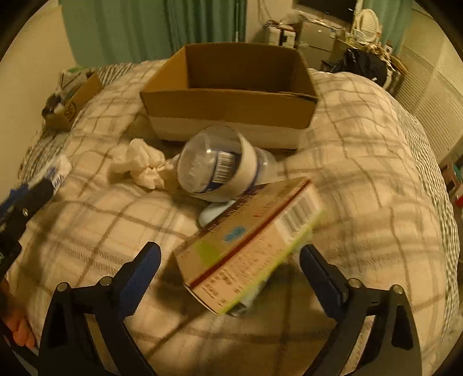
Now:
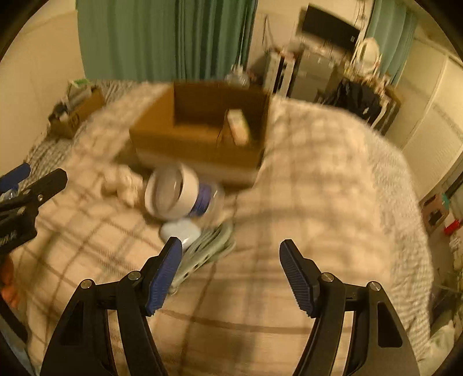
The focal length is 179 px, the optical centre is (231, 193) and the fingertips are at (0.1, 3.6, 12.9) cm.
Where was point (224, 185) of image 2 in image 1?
[270, 151]
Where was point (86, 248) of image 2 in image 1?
[97, 260]
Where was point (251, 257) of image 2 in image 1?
[337, 236]
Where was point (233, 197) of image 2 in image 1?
[282, 166]
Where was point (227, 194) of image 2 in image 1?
[277, 161]
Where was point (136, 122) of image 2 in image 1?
[147, 84]
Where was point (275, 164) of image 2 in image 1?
[314, 127]
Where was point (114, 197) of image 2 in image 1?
[127, 181]
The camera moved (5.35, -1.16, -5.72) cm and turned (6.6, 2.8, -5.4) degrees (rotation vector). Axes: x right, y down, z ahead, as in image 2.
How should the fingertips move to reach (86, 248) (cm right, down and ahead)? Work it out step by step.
Match in image 1: (97, 260)
Lens distortion: too large to triangulate
Depth ≈ 15.7 cm
Right of the camera ≈ -17.5 cm
Down from the camera ≈ 6.6 cm
From the fingertips = (right, down, depth) - fingertips = (-17.5, 6.6, 15.7) - (0.1, 3.6, 12.9) = (-17.6, 3.0, 2.8) cm
Would closing now pinch that exact spot? no
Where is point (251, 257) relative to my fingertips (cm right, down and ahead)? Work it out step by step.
Match in image 1: (337, 236)
Lens distortion: too large to triangulate
Depth ≈ 18.2 cm
Right of the camera ≈ 2.1 cm
Down from the camera ≈ 6.8 cm
From the fingertips = (right, down, depth) - fingertips = (2.1, 6.8, 18.2) - (0.1, 3.6, 12.9) = (2.0, 3.2, 5.3) cm
Would closing now pinch that exact spot? no
